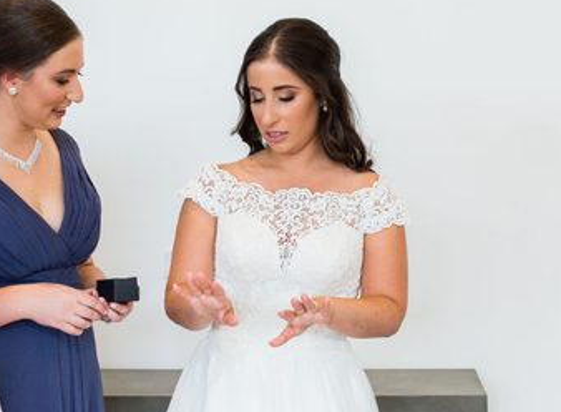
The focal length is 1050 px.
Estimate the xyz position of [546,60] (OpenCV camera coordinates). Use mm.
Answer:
(829, -451, 3304)

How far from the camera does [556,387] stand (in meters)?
3.38

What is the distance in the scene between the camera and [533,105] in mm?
3315

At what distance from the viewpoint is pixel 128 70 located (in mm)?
3333

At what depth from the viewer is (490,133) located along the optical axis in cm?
333

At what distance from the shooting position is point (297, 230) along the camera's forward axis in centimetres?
245

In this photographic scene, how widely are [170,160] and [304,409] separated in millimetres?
1209

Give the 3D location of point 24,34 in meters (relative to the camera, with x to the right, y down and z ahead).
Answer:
(-0.56, -0.37, 2.31)

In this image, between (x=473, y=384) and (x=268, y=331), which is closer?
(x=268, y=331)

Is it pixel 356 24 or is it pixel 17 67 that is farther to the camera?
pixel 356 24

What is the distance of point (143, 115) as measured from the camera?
3350 mm

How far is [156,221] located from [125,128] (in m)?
0.31

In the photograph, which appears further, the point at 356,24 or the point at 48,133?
the point at 356,24

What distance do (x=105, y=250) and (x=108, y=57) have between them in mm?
611

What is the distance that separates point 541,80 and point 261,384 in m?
1.48

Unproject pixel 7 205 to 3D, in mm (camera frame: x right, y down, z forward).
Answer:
(-595, -1, 2297)

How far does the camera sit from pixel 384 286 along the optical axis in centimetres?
249

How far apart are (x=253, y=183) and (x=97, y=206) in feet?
1.26

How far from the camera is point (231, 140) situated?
3.35m

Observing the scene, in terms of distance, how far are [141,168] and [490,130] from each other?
111cm

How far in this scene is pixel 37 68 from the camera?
2336 mm
